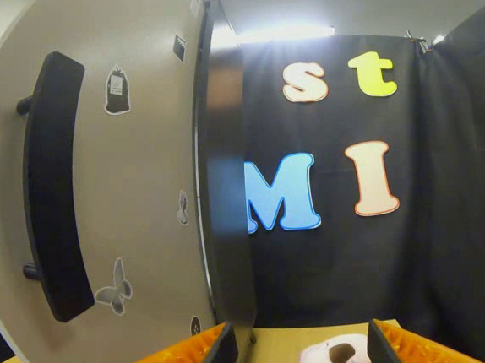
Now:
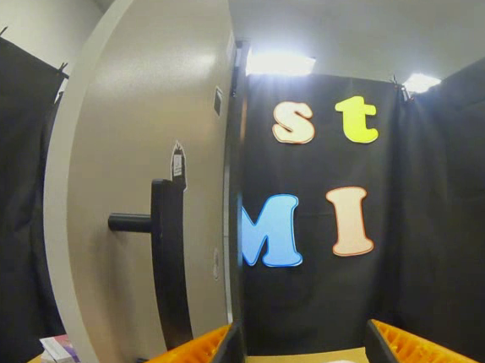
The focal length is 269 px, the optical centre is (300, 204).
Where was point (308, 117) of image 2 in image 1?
[320, 76]
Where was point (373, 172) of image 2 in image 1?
[395, 125]
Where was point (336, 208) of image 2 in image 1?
[356, 164]
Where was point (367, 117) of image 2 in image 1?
[384, 71]
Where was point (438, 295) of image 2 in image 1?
[471, 259]
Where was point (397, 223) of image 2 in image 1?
[425, 177]
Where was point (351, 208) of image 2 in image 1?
[372, 163]
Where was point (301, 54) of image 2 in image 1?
[319, 23]
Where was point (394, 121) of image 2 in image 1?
[413, 73]
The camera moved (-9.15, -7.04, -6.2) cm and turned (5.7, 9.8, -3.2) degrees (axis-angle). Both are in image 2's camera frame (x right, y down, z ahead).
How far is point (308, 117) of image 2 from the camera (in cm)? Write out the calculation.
Same point in image 1: (320, 76)
Lens distortion: too large to triangulate
Depth by eye ~ 106.1 cm
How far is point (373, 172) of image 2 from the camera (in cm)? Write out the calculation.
Same point in image 1: (395, 125)
Lens distortion: too large to triangulate
Depth by eye ~ 103.6 cm
